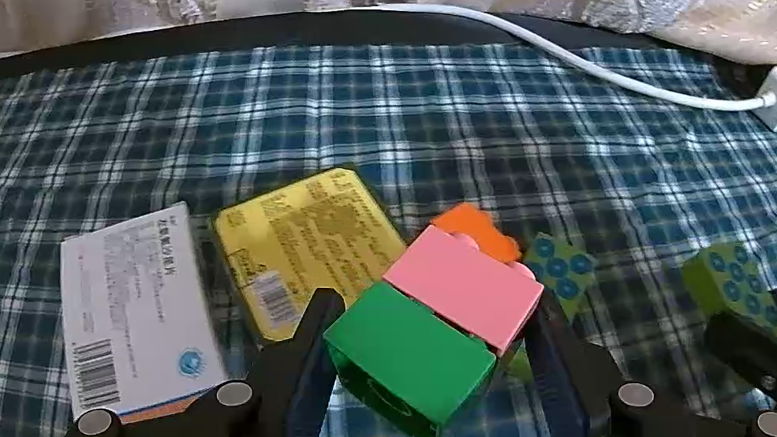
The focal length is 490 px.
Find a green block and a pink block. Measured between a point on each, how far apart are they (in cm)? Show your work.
Green block: at (397, 356), depth ≈ 9.3 cm
Pink block: at (476, 293), depth ≈ 10.3 cm
Gap across the image ≈ 2.0 cm
Depth gap = 10.3 − 9.3 = 1.0 cm
Total distance = √(gap across the image² + depth gap²) = √(2.0² + 1.0²) = 2.2 cm
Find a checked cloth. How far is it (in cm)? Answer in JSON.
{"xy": [520, 125], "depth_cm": 27.6}
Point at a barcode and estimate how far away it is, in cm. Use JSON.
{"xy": [91, 360], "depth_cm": 13.5}
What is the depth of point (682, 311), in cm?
20.1
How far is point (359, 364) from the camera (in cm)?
9.2
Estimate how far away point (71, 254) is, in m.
0.16
